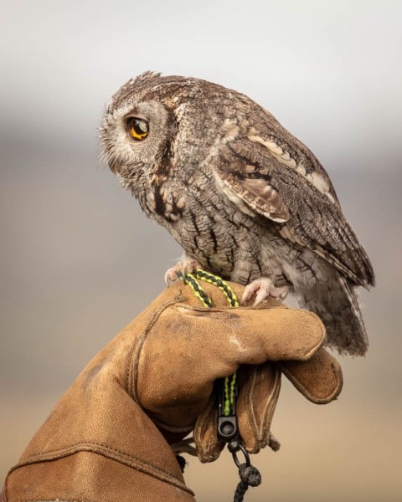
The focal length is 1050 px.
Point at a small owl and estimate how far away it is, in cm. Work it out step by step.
Pixel: (239, 197)
Edge pixels: (121, 89), (367, 340)
Size in pixels = sqrt((367 - 121)**2 + (340 - 89)**2) = 351 px
Actual size ~ 19.5 cm
Distance from the camera = focal length * actual size / size in pixels = 1050 * 19.5 / 351 = 58.3 cm
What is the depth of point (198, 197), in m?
0.570
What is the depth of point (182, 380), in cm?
48.3
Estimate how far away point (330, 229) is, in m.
0.595
